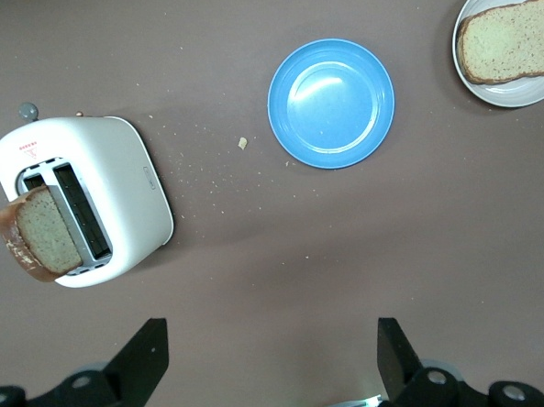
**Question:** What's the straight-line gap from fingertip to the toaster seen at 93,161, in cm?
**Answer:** 38.6 centimetres.

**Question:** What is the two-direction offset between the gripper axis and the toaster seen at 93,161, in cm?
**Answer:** 24.7 centimetres to the left / 7.4 centimetres up.

